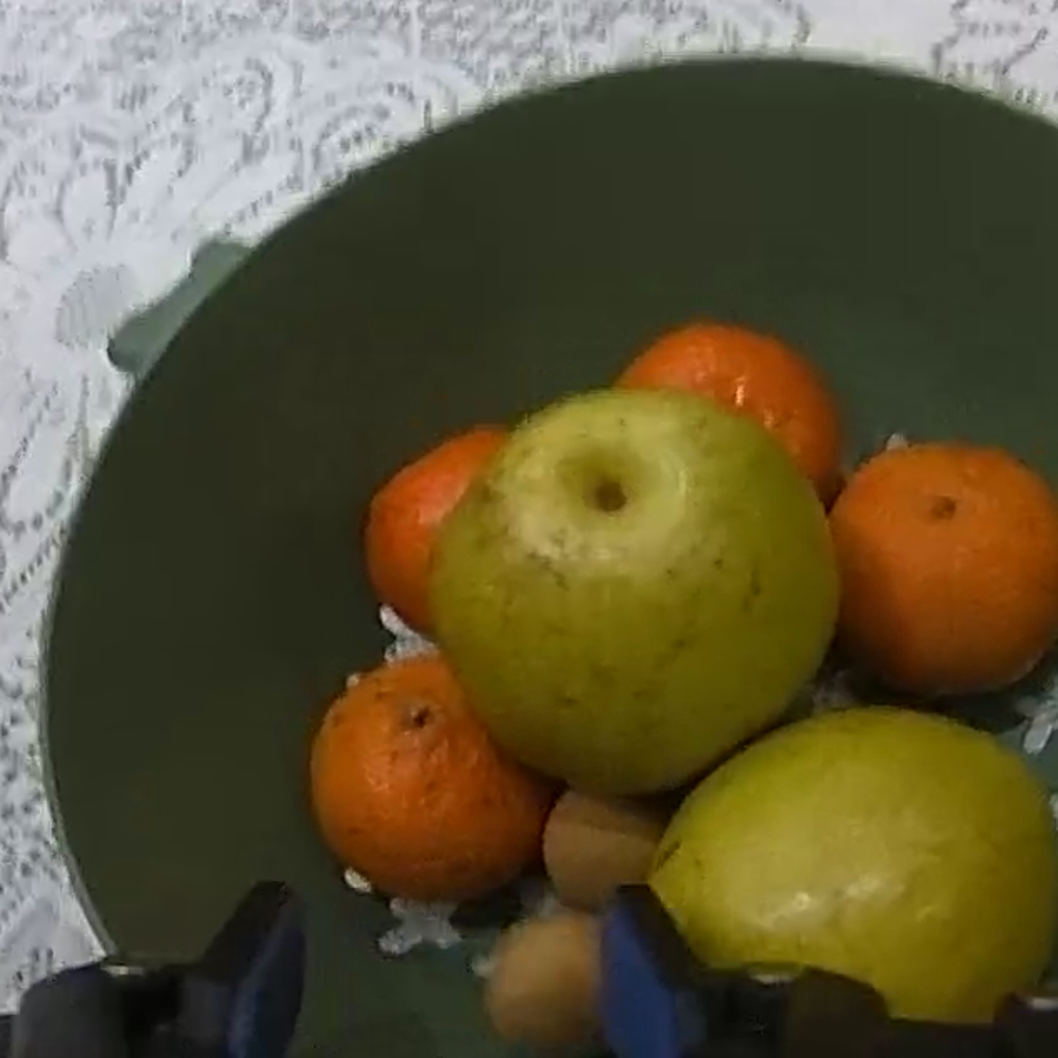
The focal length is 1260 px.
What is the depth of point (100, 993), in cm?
9.5
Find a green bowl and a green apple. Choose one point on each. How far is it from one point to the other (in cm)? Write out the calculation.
Green bowl: pixel (978, 279), depth ≈ 21.1 cm
Green apple: pixel (636, 566), depth ≈ 17.1 cm
Difference across the image ≈ 9.1 cm
Depth difference = 21.1 - 17.1 = 4.0 cm
Distance = √(difference across the image² + depth difference²) = √(9.1² + 4.0²) = 9.9 cm
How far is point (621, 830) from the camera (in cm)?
20.5
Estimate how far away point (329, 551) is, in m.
0.25
